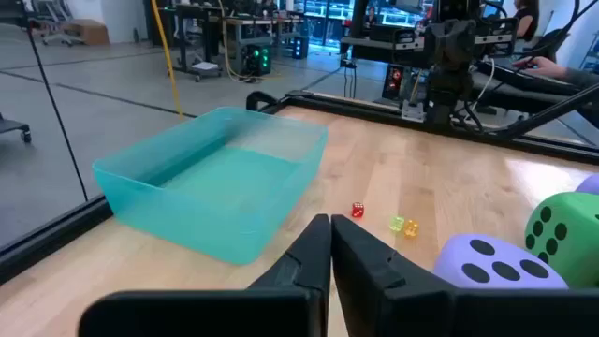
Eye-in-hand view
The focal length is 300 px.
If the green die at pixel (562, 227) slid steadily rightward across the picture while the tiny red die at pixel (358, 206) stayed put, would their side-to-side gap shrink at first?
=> no
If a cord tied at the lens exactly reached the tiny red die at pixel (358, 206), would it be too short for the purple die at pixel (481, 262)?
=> no
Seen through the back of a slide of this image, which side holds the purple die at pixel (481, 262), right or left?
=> left
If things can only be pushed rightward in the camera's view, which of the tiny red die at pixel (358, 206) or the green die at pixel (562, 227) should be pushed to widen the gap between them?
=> the green die
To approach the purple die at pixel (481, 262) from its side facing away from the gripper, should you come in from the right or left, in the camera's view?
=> right
